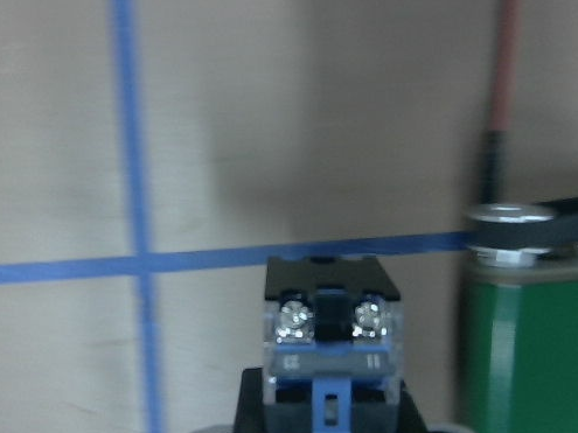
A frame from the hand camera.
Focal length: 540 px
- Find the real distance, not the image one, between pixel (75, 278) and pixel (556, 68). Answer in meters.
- 0.257 meters
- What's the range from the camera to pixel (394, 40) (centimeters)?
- 25.5 centimeters
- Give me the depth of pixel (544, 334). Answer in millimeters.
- 214 millimeters
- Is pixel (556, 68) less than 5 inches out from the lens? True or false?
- false
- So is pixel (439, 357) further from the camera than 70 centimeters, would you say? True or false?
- false
